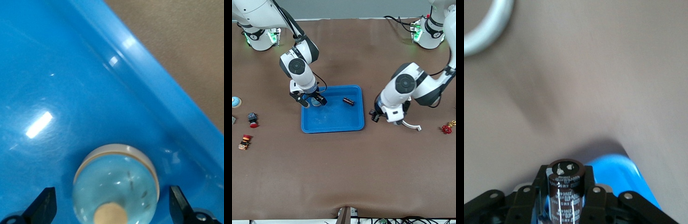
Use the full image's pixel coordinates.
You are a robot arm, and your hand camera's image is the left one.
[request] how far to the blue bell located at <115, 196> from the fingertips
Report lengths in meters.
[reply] 0.050 meters
